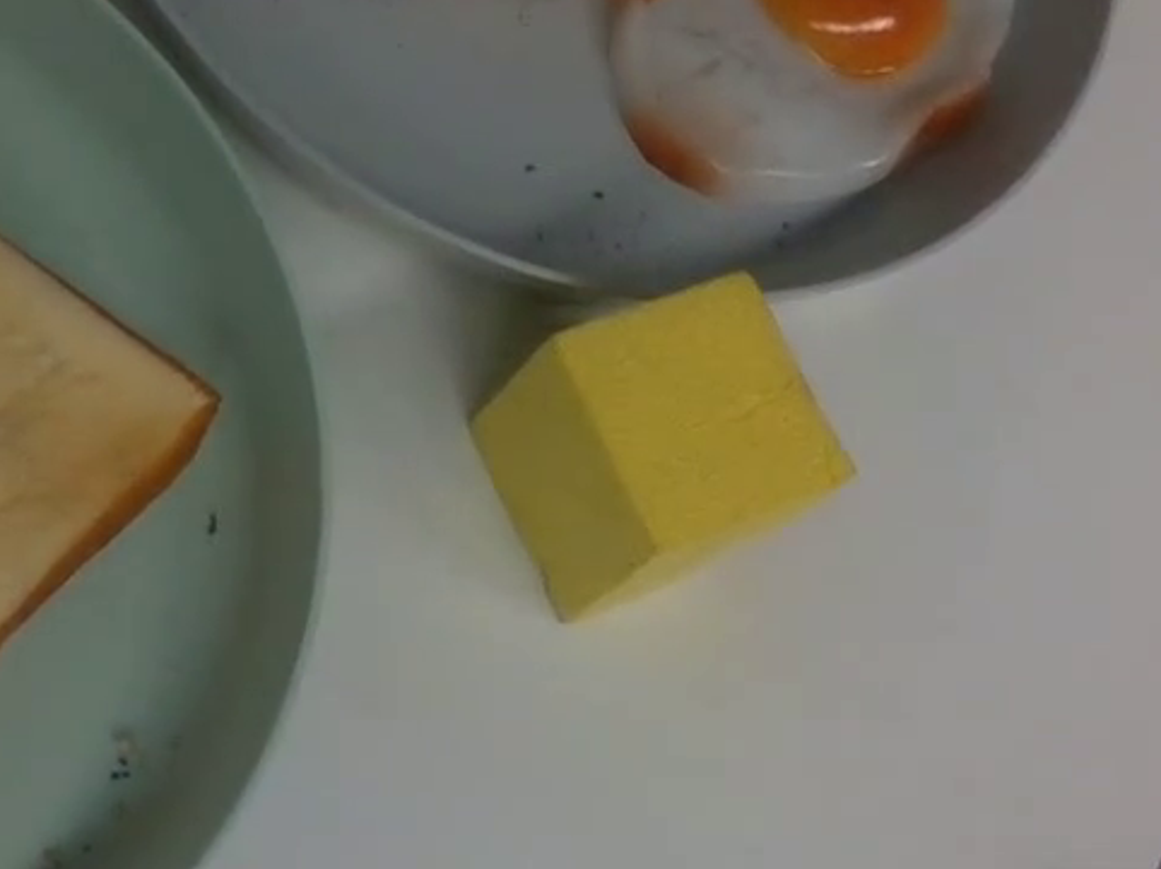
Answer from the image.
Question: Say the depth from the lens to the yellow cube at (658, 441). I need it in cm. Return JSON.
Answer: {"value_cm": 30.0}

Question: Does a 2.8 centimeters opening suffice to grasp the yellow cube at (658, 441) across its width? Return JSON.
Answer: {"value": false}

